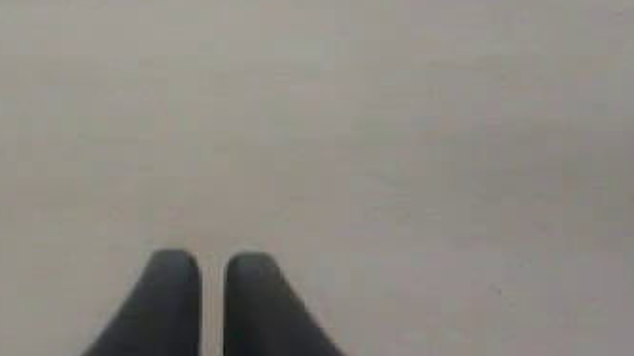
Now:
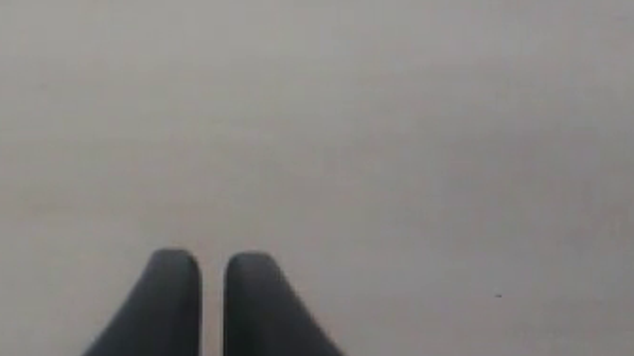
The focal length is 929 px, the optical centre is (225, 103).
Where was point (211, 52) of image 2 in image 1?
[211, 51]
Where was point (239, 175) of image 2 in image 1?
[239, 173]
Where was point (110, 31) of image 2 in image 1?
[111, 30]
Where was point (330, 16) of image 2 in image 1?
[331, 14]
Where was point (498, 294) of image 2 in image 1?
[498, 291]
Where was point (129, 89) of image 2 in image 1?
[130, 89]
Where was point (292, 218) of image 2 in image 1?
[292, 217]
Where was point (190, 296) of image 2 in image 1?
on the gripper
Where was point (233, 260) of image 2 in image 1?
on the gripper
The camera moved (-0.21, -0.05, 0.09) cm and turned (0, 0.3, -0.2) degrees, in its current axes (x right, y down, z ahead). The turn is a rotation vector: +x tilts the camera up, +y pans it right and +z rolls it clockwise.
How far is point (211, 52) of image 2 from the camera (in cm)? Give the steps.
Match in image 1: (211, 51)
Lens distortion: small
Without the rotation = (211, 51) rotated by (0, -0.3, 0.2) degrees = (206, 51)
Disparity in x = 206 - 211 = -5 px, too small to triangulate
Depth by eye ≈ 53.9 cm
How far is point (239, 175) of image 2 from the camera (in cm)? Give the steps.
Match in image 1: (239, 173)
Lens distortion: small
Without the rotation = (239, 173) rotated by (0, -0.3, 0.2) degrees = (234, 173)
Disparity in x = 234 - 239 = -5 px, too small to triangulate
Depth by eye ≈ 43.8 cm
